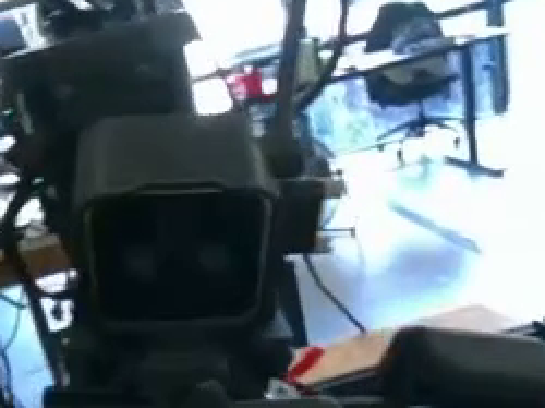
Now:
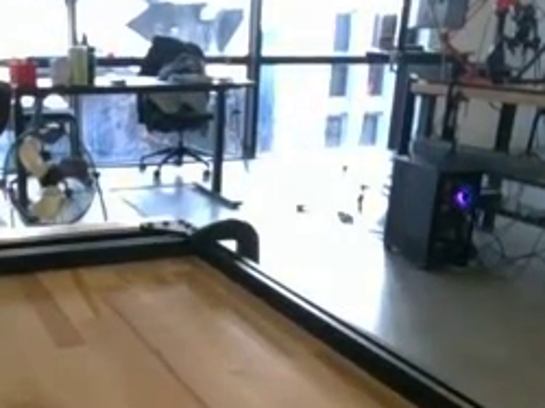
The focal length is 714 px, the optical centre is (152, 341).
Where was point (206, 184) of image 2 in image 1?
[459, 154]
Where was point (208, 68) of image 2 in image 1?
[444, 26]
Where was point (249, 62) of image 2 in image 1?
[489, 5]
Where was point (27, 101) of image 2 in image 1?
[258, 112]
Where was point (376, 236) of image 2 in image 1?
out of view
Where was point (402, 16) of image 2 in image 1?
out of view
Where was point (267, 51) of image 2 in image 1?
out of view
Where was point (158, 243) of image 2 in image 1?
out of view
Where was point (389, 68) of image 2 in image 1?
out of view
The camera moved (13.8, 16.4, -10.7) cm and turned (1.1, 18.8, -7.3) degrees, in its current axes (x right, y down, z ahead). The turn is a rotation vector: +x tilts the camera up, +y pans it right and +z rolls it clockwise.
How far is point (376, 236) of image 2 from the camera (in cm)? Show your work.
In image 1: out of view, so can't triangulate
Depth by eye ≈ 395.5 cm
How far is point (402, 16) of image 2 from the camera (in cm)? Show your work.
In image 1: out of view, so can't triangulate
Depth by eye ≈ 398.4 cm
